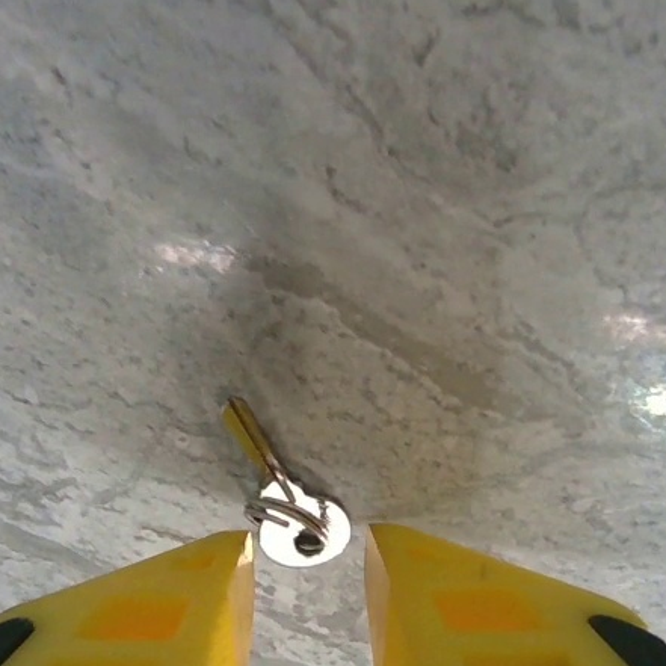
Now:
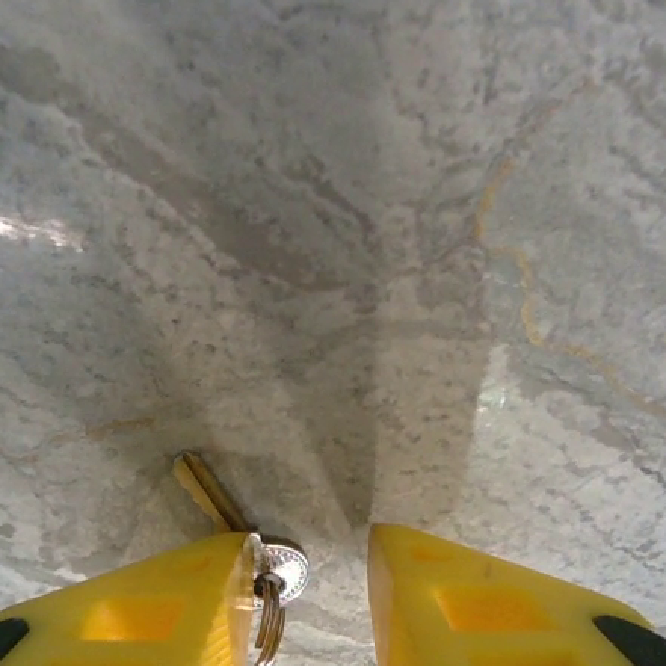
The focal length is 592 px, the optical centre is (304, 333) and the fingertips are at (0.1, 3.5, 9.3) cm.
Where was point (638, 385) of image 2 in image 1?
out of view
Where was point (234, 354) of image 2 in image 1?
[456, 468]
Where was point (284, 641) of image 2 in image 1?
out of view
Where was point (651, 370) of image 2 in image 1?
out of view
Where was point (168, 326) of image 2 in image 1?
[401, 449]
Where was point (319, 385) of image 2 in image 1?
[530, 494]
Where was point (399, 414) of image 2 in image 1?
[607, 519]
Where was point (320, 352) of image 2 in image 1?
[531, 468]
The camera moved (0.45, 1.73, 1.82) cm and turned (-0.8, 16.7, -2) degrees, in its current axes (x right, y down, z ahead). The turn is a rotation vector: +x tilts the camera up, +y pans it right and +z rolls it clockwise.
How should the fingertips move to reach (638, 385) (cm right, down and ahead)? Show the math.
Same point in image 1: out of view, so can't triangulate
Depth by eye ≈ 8.2 cm
Right of the camera = (x − centre x) × depth / focal length = (638 − 304) × 8.2 / 592 = 4.6 cm
Down from the camera = (y − centre y) × depth / focal length = (385 − 333) × 8.2 / 592 = 0.7 cm
From the fingertips = (right, down, depth) − fingertips = (4.6, 0.7, 8.2) − (0.1, 3.5, 9.3) = (4.5, -2.8, -1.1) cm
Between the fingers? no
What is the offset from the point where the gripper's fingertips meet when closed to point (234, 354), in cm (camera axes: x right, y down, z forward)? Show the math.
Same point in image 1: (456, 468)
Lens distortion: small
Corrected for the turn = (456, 468) rotated by (0.8, -16.7, 2) degrees = (276, 458)
Disparity in y = 458 − 354 = 104 px
Pixels from centre = 458 − 333 = 125 px
Depth = (focal length × move down − pixels from centre × move ahead) / disparity = (592 × 1.73 − 125 × 1.82) / 104 = (1024.16 − 227.5) / 104 = 796.66 / 104 = 7.7 cm
Right of the camera = (x − centre x) × depth / focal length = (234 − 304) × 7.7 / 592 = -0.9 cm
Down from the camera = (y − centre y) × depth / focal length = (354 − 333) × 7.7 / 592 = 0.3 cm
From the fingertips = (right, down, depth) − fingertips = (-0.9, 0.3, 7.7) − (0.1, 3.5, 9.3) = (-1.0, -3.2, -1.6) cm
Between the fingers? no
